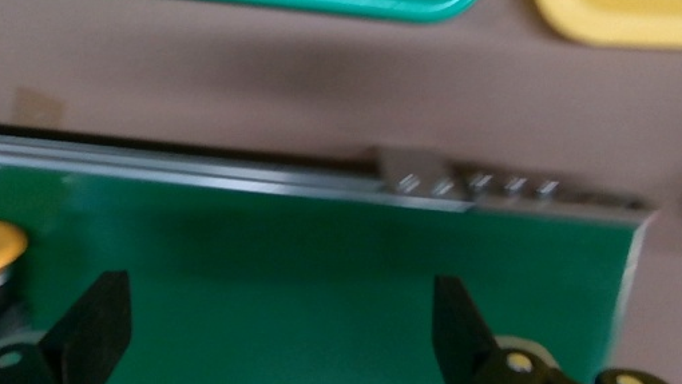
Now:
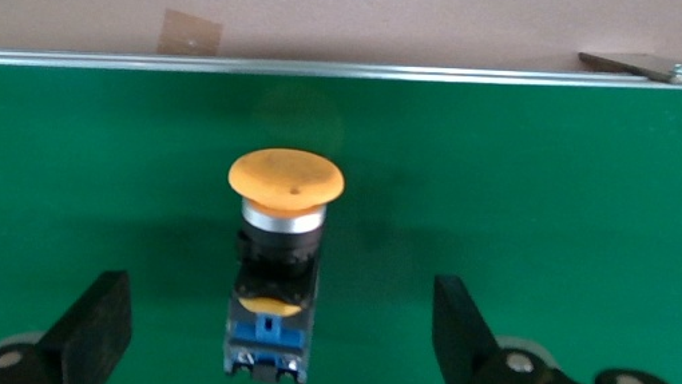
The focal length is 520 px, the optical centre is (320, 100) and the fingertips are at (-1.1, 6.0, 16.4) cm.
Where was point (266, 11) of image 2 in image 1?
[103, 94]
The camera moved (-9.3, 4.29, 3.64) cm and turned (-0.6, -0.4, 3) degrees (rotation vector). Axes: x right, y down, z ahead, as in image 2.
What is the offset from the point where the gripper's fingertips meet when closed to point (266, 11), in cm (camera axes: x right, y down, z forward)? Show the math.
Match in image 1: (103, 94)
Lens distortion: small
Without the rotation = (103, 94) rotated by (0.6, 0.4, -3) degrees = (107, 100)
Parallax in x = 107 - 266 = -159 px
Pixels from centre = 107 - 320 = -213 px
Depth = (focal length · move right - pixels from centre · move ahead) / parallax = (520 · (-9.3) - (-213) · 3.64) / (-159) = (-4836 - (-775.32)) / (-159) = -4060.68 / (-159) = 25.5 cm
Right of the camera = (x - centre x) · depth / focal length = (266 - 320) · 25.5 / 520 = -2.6 cm
Down from the camera = (y - centre y) · depth / focal length = (11 - 100) · 25.5 / 520 = -4.4 cm
From the fingertips = (right, down, depth) - fingertips = (-2.6, -4.4, 25.5) - (-1.1, 6.0, 16.4) = (-1.5, -10.4, 9.1) cm
If I closed now, would that point be between the fingertips? no
